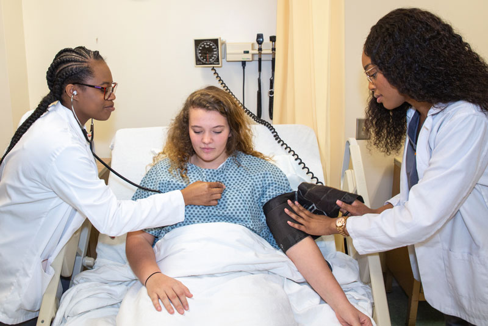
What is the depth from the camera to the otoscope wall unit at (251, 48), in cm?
227.0
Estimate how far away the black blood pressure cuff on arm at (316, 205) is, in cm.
152.2
